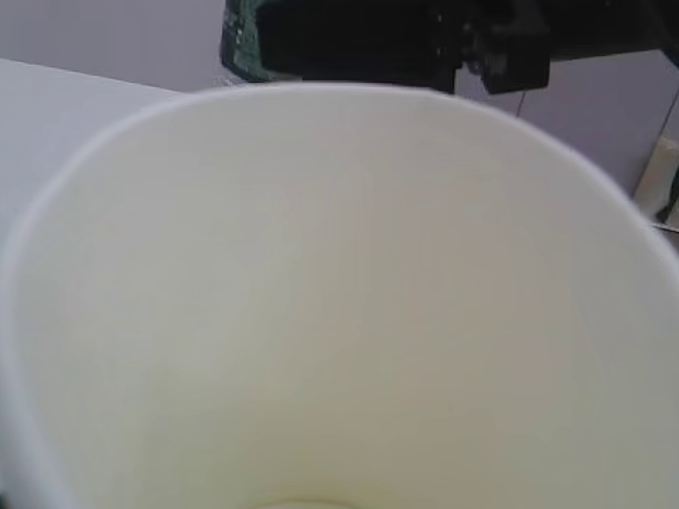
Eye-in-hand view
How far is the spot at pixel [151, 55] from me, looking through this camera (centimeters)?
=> 98.2
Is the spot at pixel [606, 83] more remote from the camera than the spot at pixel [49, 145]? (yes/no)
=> yes
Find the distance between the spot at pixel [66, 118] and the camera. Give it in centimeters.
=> 48.4
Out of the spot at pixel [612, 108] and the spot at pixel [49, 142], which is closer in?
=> spot at pixel [49, 142]
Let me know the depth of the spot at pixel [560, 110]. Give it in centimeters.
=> 194.3
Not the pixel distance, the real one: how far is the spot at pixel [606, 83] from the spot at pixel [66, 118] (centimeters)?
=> 172.0
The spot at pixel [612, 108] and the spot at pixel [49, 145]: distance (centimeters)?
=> 179.2
